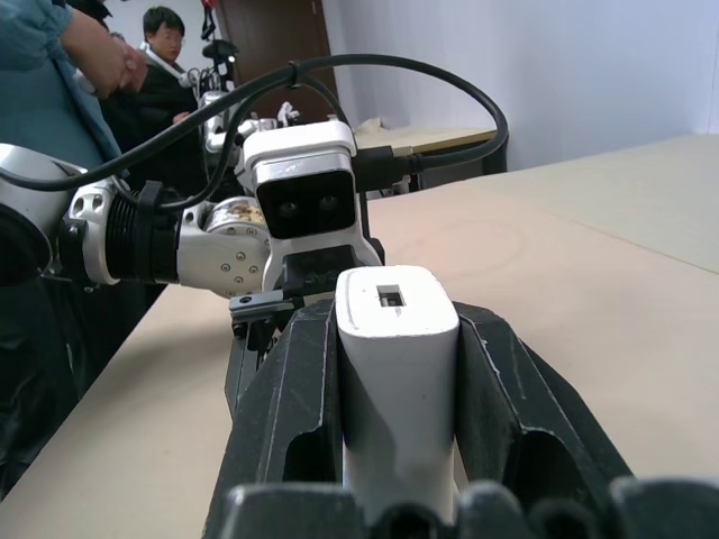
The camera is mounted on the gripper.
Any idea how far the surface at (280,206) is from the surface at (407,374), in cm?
It's about 13 cm.
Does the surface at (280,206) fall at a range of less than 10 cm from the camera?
nope
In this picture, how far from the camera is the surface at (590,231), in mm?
Around 433 mm.
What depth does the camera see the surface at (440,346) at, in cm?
Around 8 cm.
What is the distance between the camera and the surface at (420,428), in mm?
That's 80 mm.
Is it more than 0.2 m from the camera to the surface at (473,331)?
nope
